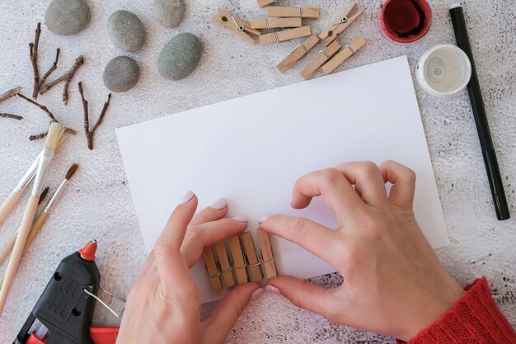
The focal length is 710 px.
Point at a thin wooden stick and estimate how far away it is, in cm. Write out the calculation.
Pixel: (35, 54)
Opposite edges: (34, 89), (38, 23)
Size in the image = √((38 - 34)² + (89 - 23)²) = 66 px
Real size ≈ 4.7 cm
Distance = focal length · real size / size in the image = 710 · 4.7 / 66 = 50.6 cm
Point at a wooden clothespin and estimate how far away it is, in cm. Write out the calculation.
Pixel: (285, 35)
Opposite edges: (260, 40), (311, 30)
Size in the image = √((311 - 260)² + (40 - 30)²) = 52 px
Real size ≈ 3.6 cm
Distance = focal length · real size / size in the image = 710 · 3.6 / 52 = 49.2 cm
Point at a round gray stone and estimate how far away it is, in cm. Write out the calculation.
Pixel: (180, 56)
Opposite edges: (163, 77), (196, 36)
Size in the image = √((196 - 163)² + (77 - 36)²) = 53 px
Real size ≈ 3.6 cm
Distance = focal length · real size / size in the image = 710 · 3.6 / 53 = 48.2 cm
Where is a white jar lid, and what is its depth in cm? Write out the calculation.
Pixel: (443, 70)
Opposite edges: (417, 80), (469, 61)
Size in the image = √((469 - 417)² + (80 - 61)²) = 55 px
Real size ≈ 3.8 cm
Distance = focal length · real size / size in the image = 710 · 3.8 / 55 = 49.1 cm
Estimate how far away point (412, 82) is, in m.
0.492
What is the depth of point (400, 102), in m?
0.492
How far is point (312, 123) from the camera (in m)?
0.494
